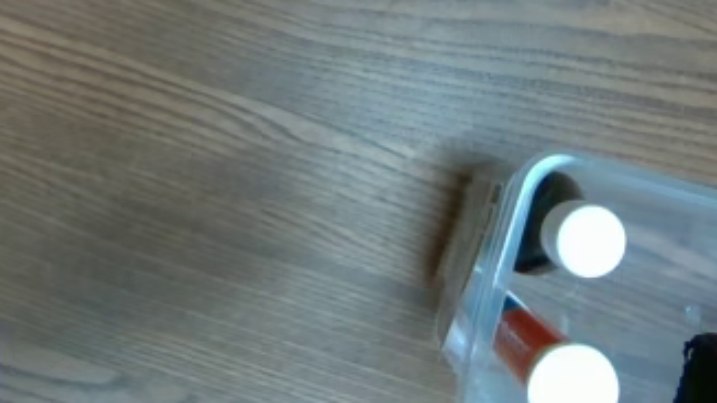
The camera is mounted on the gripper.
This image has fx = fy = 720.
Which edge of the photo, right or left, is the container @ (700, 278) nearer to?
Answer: right
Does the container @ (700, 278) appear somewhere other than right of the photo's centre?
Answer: no
